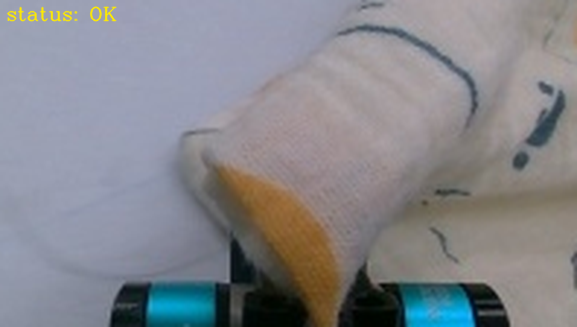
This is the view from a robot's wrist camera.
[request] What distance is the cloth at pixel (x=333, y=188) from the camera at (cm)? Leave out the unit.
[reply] 10.3
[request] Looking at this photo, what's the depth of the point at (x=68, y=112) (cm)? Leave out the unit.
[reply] 15.6
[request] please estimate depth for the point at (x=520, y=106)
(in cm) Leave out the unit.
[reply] 16.1
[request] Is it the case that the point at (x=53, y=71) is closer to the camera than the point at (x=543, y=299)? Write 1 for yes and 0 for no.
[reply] 0
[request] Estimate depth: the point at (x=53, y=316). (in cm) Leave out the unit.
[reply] 12.1
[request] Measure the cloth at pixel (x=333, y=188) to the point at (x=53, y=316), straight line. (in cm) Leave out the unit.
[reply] 6.3
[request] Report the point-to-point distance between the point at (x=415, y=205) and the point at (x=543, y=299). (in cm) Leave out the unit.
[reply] 3.2
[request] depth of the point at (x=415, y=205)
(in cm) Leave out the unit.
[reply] 14.1
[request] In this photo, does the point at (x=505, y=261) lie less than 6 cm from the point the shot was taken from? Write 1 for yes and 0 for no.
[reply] 0
